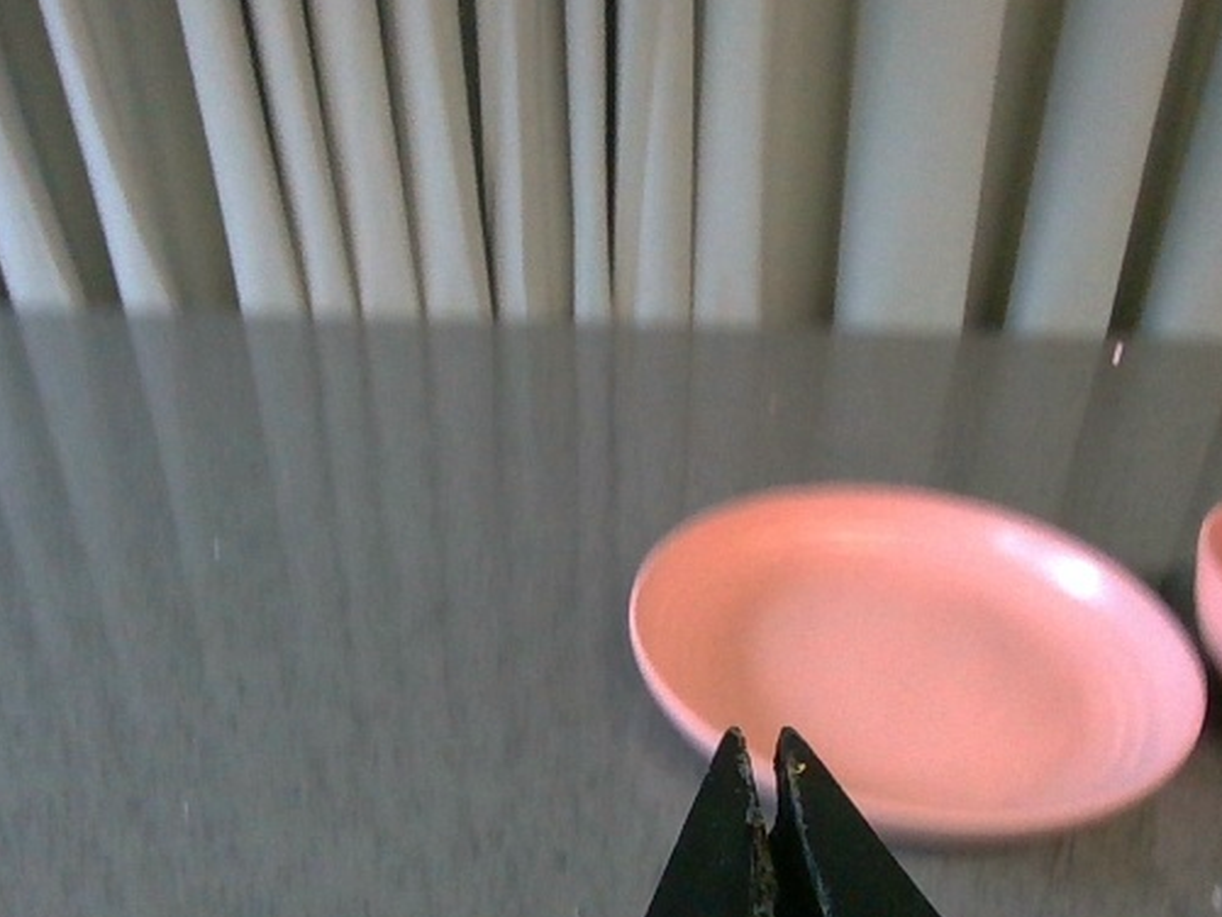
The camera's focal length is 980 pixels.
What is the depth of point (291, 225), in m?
0.700
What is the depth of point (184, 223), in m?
0.708
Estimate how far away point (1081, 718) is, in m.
0.329
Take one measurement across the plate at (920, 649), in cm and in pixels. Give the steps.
Actual size ≈ 18.6 cm
Opposite edges: (640, 665), (1201, 665)
Apparent size = 1201 - 640 = 561 px
